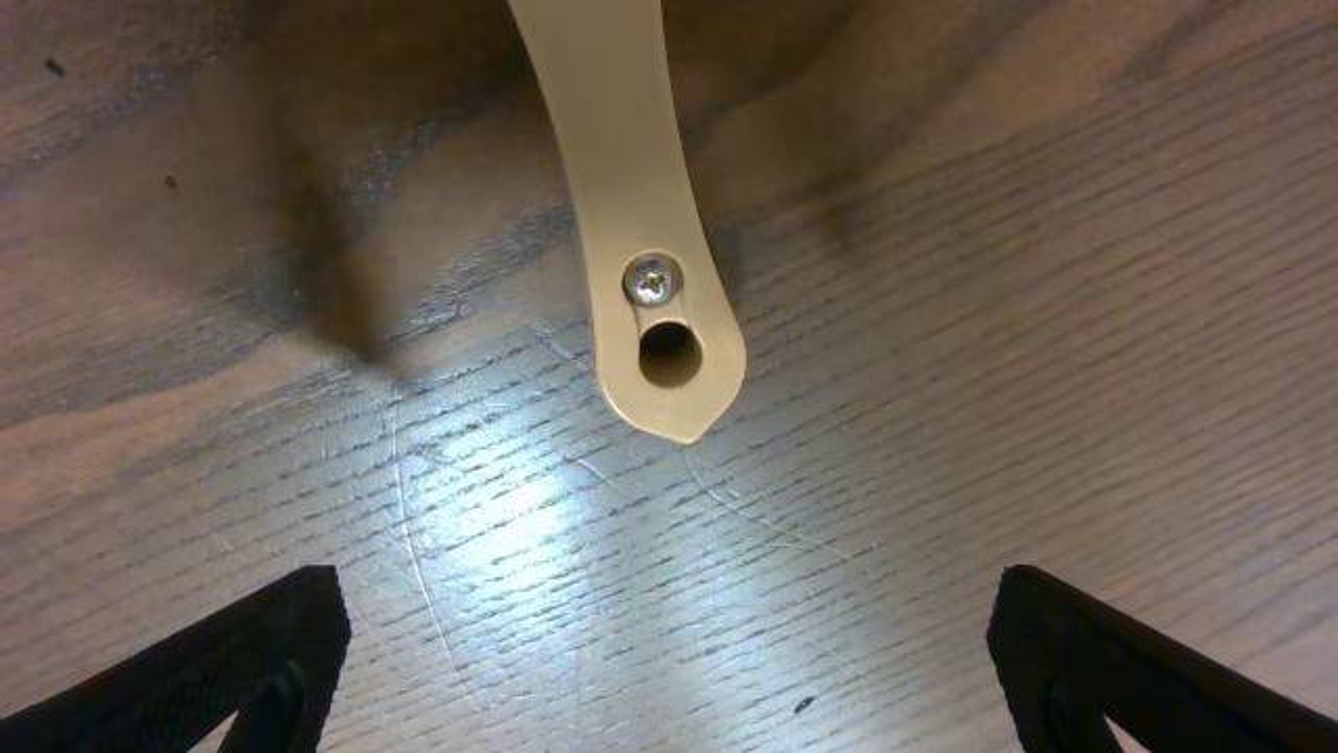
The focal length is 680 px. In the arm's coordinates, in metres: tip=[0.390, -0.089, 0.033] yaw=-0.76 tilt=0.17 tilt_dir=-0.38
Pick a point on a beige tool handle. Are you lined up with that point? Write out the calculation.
Beige tool handle: pixel (672, 358)
Where the gripper would land: (628, 470)
Offset right in the image ≈ 0.006 m
Offset up in the image ≈ 0.028 m
Image right, in the arm's axes = (cos(yaw), sin(yaw)) = (cos(-0.76), sin(-0.76)) = (0.725, -0.689)
Image up, in the arm's axes = (-sin(yaw), cos(yaw)) = (0.689, 0.725)
Move = offset right × image right + offset up × image up = 0.006 × (0.725, -0.689) + 0.028 × (0.689, 0.725) = (0.024, 0.016) m
New position = tip + move = (0.390, -0.089) + (0.024, 0.016) = (0.414, -0.073) m
Length of the move = √(0.024² + 0.016²) = 0.029 m
Lined up (within 0.02 m)? 0.029 ≥ 0.02, so no
